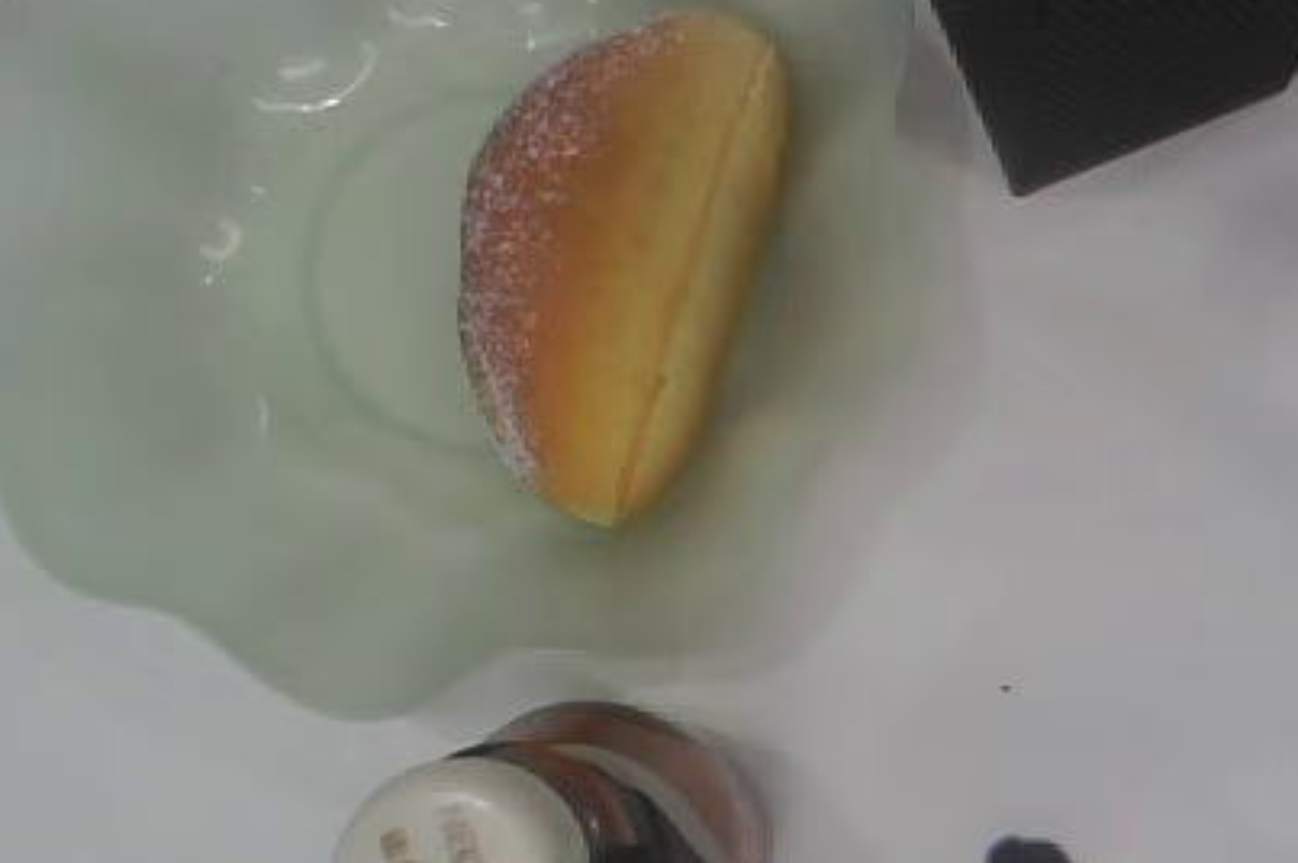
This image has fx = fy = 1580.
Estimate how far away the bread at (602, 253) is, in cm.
34.4
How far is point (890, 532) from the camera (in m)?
0.37
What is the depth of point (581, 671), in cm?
37.2
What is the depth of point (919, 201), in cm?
38.4
